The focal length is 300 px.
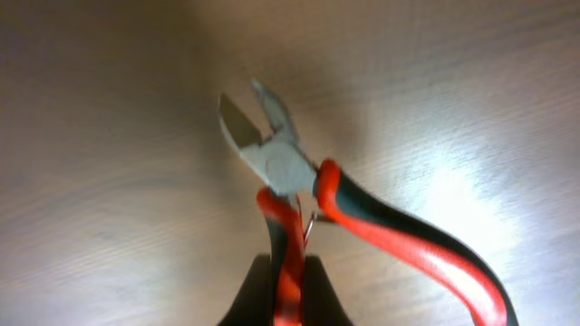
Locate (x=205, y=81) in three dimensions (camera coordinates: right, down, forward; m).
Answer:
(-0.035, -0.035, 0.127)

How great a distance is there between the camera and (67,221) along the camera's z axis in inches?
6.27

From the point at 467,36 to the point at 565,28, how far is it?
0.121ft

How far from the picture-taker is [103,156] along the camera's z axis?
0.468 ft

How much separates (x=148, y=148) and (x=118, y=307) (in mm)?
116

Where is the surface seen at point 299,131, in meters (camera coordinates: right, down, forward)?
(0.006, -0.014, 0.134)

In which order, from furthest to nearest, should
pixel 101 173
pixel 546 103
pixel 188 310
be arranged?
pixel 188 310, pixel 101 173, pixel 546 103

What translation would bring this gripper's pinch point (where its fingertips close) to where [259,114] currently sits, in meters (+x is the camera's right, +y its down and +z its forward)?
(-0.012, -0.056, 0.037)

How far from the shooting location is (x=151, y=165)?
14.4 cm

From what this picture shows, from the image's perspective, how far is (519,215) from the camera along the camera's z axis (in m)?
0.15

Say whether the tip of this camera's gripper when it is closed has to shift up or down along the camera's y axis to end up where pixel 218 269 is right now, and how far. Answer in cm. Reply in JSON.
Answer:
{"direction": "down", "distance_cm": 2.7}

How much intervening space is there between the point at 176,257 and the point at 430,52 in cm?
16.4

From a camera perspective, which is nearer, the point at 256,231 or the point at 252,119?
the point at 252,119

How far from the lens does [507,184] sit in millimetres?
142

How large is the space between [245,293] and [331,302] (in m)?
0.02

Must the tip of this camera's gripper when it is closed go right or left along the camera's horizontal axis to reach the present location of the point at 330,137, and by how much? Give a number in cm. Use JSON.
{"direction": "right", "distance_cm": 2.0}

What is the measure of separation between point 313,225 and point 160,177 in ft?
0.27

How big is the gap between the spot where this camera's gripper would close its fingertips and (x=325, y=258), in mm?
74

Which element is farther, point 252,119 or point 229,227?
point 229,227

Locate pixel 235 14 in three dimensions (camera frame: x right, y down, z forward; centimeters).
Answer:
(-2.1, -5.9, 11.6)

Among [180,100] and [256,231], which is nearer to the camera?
[180,100]

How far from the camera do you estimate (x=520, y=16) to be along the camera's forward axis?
113 mm

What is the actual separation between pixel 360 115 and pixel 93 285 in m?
0.18

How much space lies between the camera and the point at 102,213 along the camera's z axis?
0.513 ft

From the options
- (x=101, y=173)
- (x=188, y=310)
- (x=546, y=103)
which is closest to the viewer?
(x=546, y=103)

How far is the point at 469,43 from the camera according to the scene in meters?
0.12

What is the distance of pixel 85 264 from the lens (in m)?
0.17
